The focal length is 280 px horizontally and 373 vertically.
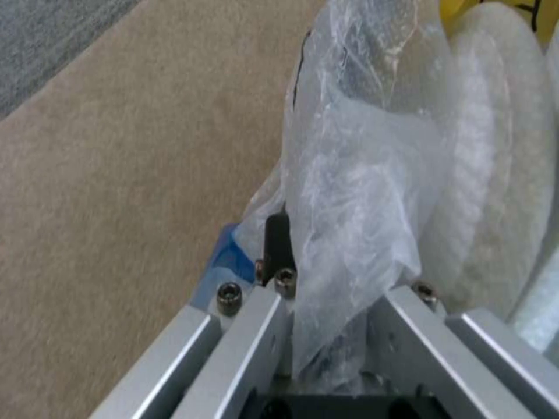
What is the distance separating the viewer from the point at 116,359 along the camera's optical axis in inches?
11.55

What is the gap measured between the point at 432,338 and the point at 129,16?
0.508m

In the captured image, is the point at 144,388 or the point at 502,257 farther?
the point at 502,257

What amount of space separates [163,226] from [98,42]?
0.236m

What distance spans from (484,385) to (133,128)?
40.5 cm

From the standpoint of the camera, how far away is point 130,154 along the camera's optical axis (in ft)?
1.186

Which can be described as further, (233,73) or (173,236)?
(233,73)

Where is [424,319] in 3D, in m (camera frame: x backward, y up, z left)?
(-0.079, -0.023, -0.041)

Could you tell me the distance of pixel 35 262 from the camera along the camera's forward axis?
30.3 centimetres

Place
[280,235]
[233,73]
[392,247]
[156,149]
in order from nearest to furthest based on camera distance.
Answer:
[392,247], [280,235], [156,149], [233,73]

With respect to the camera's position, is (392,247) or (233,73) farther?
(233,73)

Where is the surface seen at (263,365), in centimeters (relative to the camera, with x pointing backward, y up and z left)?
(-7.9, -3.2, 0.4)

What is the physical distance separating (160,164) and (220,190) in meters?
0.081

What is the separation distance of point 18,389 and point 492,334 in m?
0.373

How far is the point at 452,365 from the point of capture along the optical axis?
6.7 centimetres

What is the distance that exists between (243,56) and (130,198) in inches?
9.13

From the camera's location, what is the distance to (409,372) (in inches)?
3.16

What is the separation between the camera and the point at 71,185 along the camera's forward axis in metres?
0.335

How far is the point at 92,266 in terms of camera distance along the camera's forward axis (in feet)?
1.028

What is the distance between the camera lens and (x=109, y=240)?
1.068ft

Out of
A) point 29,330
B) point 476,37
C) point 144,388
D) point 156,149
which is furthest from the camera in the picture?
point 156,149

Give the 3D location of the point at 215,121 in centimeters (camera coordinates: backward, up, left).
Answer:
(-39.8, 9.3, 8.8)

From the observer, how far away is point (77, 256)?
12.34 inches
